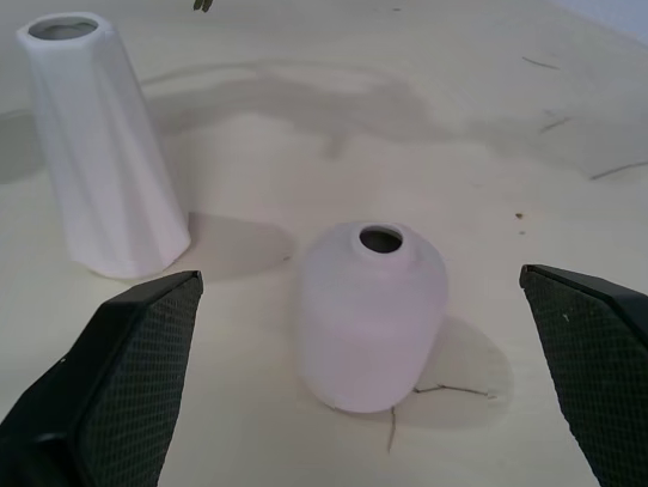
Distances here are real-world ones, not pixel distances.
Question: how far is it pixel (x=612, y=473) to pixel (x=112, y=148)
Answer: 24.8 centimetres.

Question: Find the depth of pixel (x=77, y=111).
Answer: 23.0 centimetres.

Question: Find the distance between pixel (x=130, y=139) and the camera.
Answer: 24.8 centimetres.

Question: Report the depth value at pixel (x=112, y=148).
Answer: 24.6 centimetres.

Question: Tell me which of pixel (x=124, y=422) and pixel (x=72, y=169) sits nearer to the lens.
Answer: Pixel (x=124, y=422).

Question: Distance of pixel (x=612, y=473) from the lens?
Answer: 7.1 centimetres.

